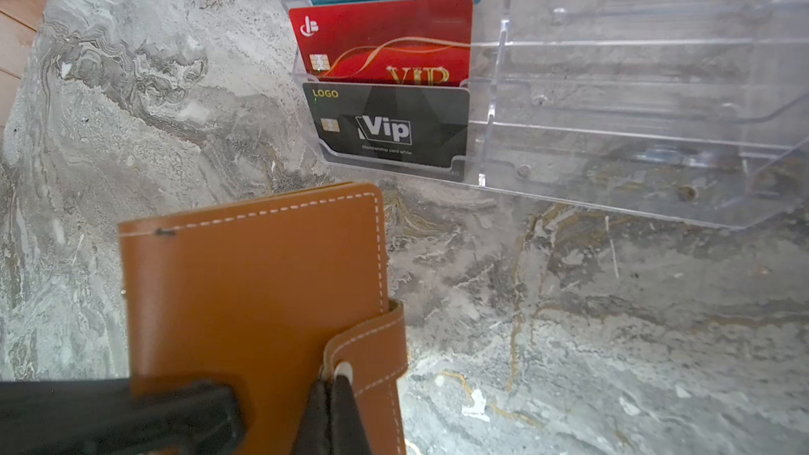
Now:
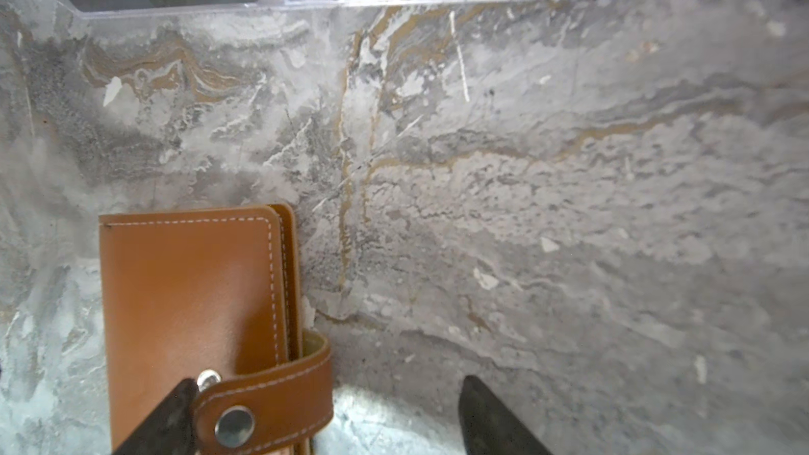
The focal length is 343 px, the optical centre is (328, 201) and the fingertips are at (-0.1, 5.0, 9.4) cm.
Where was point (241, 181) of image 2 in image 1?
[434, 295]
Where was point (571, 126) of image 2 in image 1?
[699, 311]
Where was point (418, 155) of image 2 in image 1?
[577, 306]
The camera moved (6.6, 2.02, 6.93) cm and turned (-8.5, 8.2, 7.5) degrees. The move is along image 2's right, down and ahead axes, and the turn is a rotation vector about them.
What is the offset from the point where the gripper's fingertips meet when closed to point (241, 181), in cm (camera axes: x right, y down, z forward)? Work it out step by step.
Match in image 1: (434, 295)
Lens distortion: small
Without the rotation = (434, 295) rotated by (8.5, -8.2, -7.5) degrees = (388, 229)
Parallax in x = 388 - 241 = 147 px
Pixels from centre = 388 - 328 = 60 px
Depth = (focal length * move right - pixels from centre * move ahead) / parallax = (343 * 6.6 - 60 * 6.93) / 147 = (2263.8 - 415.8) / 147 = 1848 / 147 = 12.6 cm
Right of the camera = (x - centre x) * depth / focal length = (241 - 328) * 12.6 / 343 = -3.2 cm
Down from the camera = (y - centre y) * depth / focal length = (181 - 201) * 12.6 / 343 = -0.7 cm
From the fingertips = (right, down, depth) - fingertips = (-3.2, -0.7, 12.6) - (-0.1, 5.0, 9.4) = (-3.1, -5.7, 3.2) cm
If I closed now, would that point be between the fingertips? no
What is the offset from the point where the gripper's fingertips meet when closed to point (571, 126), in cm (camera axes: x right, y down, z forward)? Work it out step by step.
Match in image 1: (699, 311)
Lens distortion: small, but non-square pixels can throw off triangulation
Depth by eye ≈ 9.5 cm
Right of the camera = (x - centre x) * depth / focal length = (571 - 328) * 9.5 / 343 = 6.7 cm
Down from the camera = (y - centre y) * depth / focal length = (126 - 201) * 9.5 / 343 = -2.1 cm
From the fingertips = (right, down, depth) - fingertips = (6.7, -2.1, 9.5) - (-0.1, 5.0, 9.4) = (6.8, -7.1, 0.1) cm
If I closed now, would that point be between the fingertips? no
